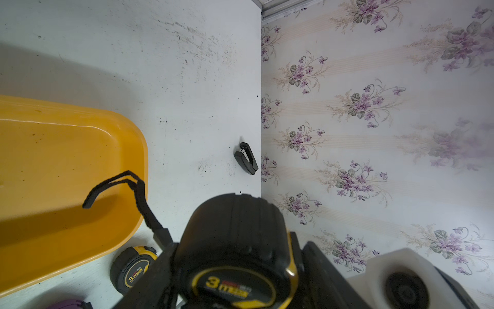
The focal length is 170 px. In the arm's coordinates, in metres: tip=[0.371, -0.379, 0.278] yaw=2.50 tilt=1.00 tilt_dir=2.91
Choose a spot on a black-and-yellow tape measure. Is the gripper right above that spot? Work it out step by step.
Black-and-yellow tape measure: pixel (134, 260)
Going straight down, the gripper lands at: (93, 177)
Error right in the picture ≈ 0.032 m
Error up in the picture ≈ -0.127 m
Picture right, in the arm's axes = (cos(yaw), sin(yaw)) = (cos(2.50), sin(2.50)) = (-0.801, 0.598)
Picture up, in the arm's axes = (-sin(yaw), cos(yaw)) = (-0.598, -0.801)
Move = error right * picture right + error up * picture up = 0.032 * (-0.801, 0.598) + (-0.127) * (-0.598, -0.801) = (0.050, 0.121) m
New position = tip + move = (0.371, -0.379) + (0.050, 0.121) = (0.421, -0.258) m
Length of the move = sqrt(0.050^2 + 0.121^2) = 0.131 m
Lined up (within 0.02 m)? 0.131 >= 0.02, so no
